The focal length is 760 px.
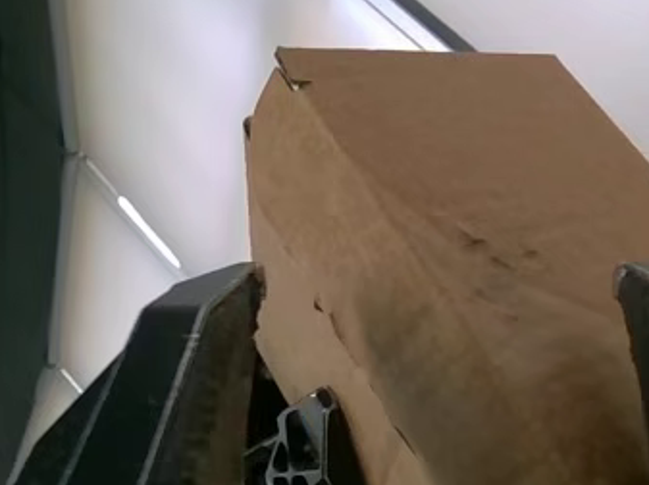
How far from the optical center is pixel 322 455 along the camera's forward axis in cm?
14.3

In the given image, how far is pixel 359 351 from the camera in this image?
0.126 meters

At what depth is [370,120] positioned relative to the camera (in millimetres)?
120

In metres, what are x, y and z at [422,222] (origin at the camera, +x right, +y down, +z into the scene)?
(0.014, -0.003, 0.108)

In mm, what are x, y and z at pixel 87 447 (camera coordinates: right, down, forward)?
(-20, 17, 66)

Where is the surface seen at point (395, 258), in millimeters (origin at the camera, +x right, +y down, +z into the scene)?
(10, 2, 107)

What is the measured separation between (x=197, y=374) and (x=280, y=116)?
0.064m

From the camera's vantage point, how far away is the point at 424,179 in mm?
115

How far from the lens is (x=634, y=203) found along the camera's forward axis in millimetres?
133

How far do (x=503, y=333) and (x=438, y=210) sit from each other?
0.023 meters

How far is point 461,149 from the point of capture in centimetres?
12.5

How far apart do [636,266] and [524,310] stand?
0.056 feet

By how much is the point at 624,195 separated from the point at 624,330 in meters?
0.040

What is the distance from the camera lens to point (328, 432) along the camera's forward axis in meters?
0.141

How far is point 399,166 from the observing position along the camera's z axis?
11.5 centimetres

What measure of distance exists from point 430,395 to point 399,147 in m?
0.039

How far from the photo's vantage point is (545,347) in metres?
0.097

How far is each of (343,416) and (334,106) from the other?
0.186 feet
